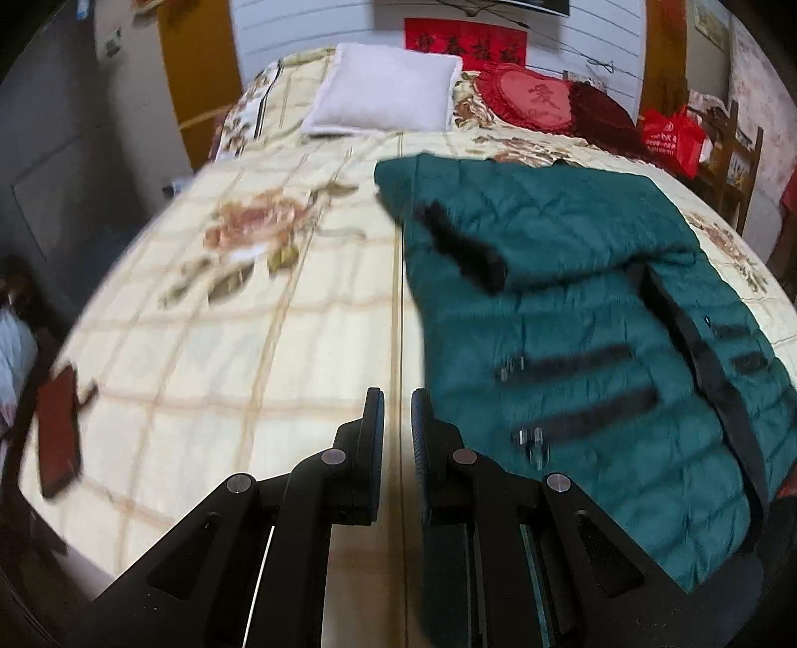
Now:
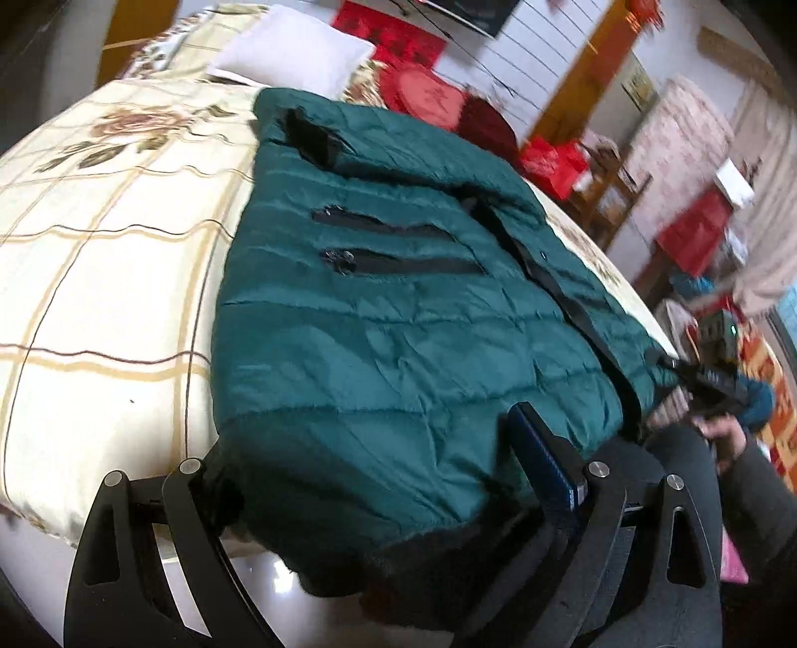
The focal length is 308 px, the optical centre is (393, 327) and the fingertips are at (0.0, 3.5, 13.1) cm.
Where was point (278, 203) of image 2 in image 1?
[459, 368]
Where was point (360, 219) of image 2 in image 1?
[543, 366]
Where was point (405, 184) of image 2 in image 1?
[573, 282]
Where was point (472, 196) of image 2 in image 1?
[637, 261]
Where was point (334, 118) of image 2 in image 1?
[480, 210]
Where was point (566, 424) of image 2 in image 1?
[693, 567]
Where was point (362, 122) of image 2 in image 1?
[511, 207]
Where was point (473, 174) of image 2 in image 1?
[636, 242]
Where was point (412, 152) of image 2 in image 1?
[574, 237]
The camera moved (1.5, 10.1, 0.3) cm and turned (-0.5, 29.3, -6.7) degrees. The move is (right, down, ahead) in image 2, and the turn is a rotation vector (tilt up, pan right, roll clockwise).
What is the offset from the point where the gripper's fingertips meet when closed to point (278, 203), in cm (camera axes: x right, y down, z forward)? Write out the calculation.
Match in image 1: (459, 368)
Lens distortion: too large to triangulate
Estimated depth ≈ 16.7 cm
Right of the camera ≈ -7.0 cm
Down from the camera ≈ -7.5 cm
From the fingertips = (right, down, depth) − fingertips = (-7.0, -7.5, 16.7) − (0.0, 3.5, 13.1) = (-7.0, -11.0, 3.6) cm
Between the fingers? no
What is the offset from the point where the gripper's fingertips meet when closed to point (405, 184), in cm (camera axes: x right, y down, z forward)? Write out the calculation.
Match in image 1: (573, 282)
Lens distortion: too large to triangulate
Estimated depth ≈ 25.1 cm
Right of the camera ≈ 1.0 cm
Down from the camera ≈ -12.6 cm
From the fingertips = (right, down, depth) − fingertips = (1.0, -12.6, 25.1) − (0.0, 3.5, 13.1) = (1.0, -16.1, 12.0) cm
Between the fingers? no
